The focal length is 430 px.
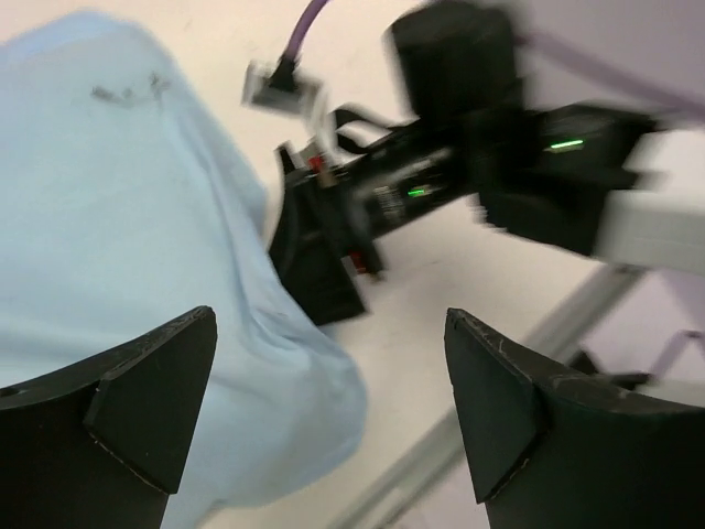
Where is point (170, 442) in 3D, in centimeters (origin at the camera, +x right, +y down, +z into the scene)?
(-4.7, 4.6, 11.1)

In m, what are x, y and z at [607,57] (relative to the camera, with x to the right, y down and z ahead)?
(0.313, -0.253, 0.528)

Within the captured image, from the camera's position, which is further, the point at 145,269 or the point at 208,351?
the point at 145,269

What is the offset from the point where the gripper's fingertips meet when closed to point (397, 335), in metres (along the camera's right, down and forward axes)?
(0.057, 0.061, 0.337)

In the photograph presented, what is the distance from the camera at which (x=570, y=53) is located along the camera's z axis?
557 millimetres

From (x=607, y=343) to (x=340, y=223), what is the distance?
19.05 inches

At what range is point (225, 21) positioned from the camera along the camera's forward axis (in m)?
0.506

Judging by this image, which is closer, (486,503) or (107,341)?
(486,503)

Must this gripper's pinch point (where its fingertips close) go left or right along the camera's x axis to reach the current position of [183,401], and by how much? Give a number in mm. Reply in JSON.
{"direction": "left", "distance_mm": 42}

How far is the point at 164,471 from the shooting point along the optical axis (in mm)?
108

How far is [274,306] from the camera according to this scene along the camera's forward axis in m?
0.306

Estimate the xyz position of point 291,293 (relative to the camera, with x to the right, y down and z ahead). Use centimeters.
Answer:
(-4.1, 1.9, 29.8)

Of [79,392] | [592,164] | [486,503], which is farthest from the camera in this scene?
[592,164]

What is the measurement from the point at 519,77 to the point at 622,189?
0.085m

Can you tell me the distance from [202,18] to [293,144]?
0.182 m

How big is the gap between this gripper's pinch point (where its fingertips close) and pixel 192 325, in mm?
47

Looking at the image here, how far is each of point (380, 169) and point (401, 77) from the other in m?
0.056

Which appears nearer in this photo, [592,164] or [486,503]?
[486,503]

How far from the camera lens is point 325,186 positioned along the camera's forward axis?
0.265 meters

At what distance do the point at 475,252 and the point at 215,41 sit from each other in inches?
15.76

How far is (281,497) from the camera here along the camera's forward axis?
399mm

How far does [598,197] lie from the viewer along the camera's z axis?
22.0 cm

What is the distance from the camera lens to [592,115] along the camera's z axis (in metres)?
0.249

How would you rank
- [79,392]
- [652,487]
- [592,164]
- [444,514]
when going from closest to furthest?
[652,487]
[79,392]
[592,164]
[444,514]

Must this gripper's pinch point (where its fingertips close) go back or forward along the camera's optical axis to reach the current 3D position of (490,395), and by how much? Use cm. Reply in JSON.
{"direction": "back", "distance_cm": 4.7}

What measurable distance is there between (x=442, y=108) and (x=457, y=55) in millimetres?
30

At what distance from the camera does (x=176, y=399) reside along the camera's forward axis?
11.6 centimetres
